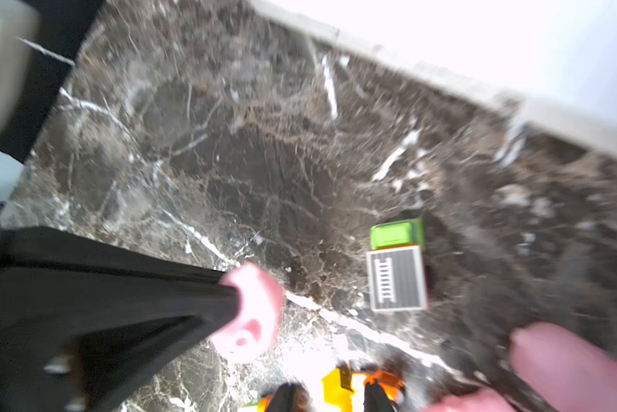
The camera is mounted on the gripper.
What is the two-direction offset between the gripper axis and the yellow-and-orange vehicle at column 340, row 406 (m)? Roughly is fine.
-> right by 0.01 m and down by 0.06 m
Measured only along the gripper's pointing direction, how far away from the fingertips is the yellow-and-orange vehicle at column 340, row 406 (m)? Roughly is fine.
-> 0.04 m
